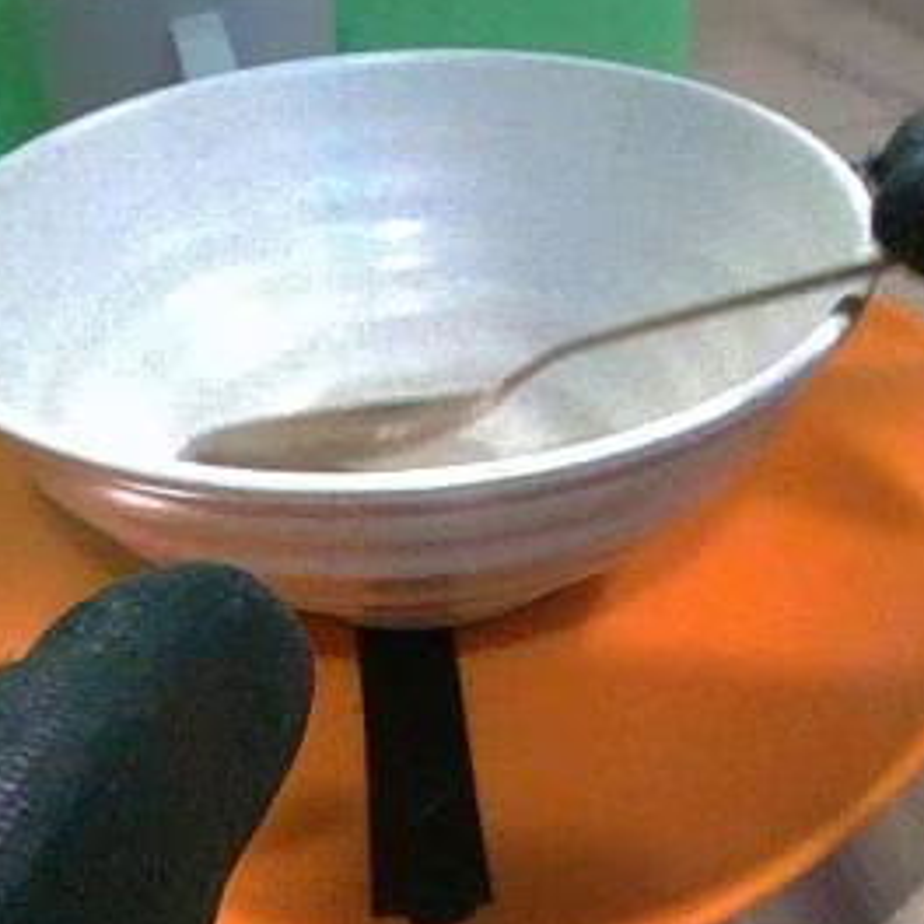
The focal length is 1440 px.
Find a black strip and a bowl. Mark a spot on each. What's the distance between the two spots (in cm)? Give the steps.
Black strip: pixel (428, 852), depth ≈ 20.5 cm
Bowl: pixel (295, 232), depth ≈ 29.4 cm
Offset across the image ≈ 11.4 cm
Depth offset = 29.4 − 20.5 = 8.9 cm
Total distance = √(offset across the image² + depth offset²) = √(11.4² + 8.9²) = 14.5 cm
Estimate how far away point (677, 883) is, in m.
0.198
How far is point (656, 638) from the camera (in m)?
0.243
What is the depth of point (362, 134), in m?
0.295
